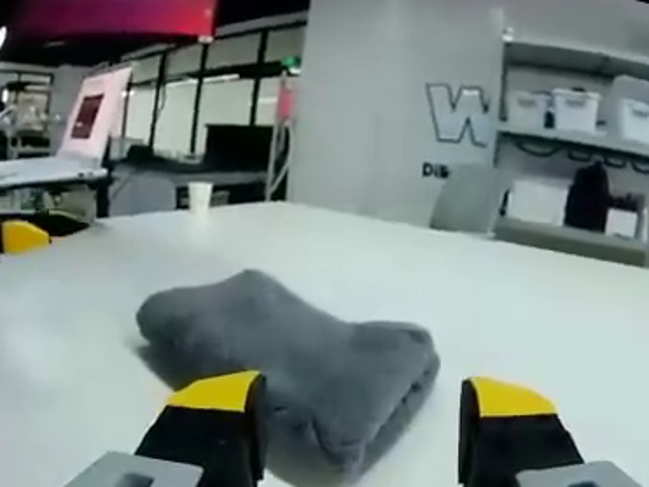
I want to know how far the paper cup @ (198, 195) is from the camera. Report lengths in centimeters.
99 cm
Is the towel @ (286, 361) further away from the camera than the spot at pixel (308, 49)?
no
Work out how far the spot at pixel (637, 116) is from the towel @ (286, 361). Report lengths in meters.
2.22 m
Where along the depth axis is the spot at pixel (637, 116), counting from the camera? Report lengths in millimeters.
1406 mm
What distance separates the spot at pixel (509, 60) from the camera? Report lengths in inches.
83 in
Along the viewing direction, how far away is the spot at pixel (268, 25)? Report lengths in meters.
3.61 m
